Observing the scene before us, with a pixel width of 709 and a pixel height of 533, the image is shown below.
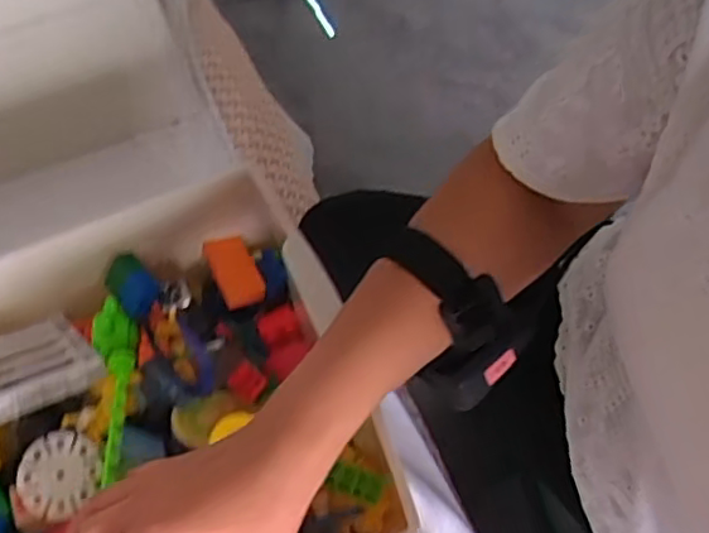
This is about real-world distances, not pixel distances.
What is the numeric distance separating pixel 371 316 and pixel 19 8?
0.447 meters

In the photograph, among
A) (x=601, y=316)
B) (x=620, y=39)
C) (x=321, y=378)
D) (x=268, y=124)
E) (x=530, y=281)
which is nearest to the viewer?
(x=620, y=39)

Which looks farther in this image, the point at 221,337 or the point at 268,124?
the point at 268,124

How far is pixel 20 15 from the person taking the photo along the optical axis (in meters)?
0.631

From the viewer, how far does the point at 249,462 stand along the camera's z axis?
0.372 metres

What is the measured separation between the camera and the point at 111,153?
31.43 inches

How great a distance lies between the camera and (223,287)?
0.573m

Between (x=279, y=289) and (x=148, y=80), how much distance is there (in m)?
0.300

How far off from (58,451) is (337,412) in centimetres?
22.2

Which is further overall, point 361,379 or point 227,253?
point 227,253

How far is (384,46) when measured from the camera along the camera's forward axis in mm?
1442

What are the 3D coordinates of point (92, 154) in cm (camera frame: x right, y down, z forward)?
(-28.3, -12.1, 79.1)

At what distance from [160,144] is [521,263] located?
514mm

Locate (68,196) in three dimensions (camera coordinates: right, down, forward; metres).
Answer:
(-0.318, -0.078, 0.814)

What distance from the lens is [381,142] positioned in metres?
1.332

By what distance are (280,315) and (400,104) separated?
87.7cm

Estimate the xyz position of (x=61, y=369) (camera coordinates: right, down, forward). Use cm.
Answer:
(-21.1, 7.4, 52.5)

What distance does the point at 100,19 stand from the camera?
66.9 centimetres

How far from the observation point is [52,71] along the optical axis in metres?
0.692

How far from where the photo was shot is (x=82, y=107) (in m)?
0.741

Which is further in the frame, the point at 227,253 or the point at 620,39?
the point at 227,253

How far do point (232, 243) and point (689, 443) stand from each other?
38.6 cm

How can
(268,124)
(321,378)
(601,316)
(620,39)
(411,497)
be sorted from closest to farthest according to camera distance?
(620,39)
(321,378)
(601,316)
(411,497)
(268,124)
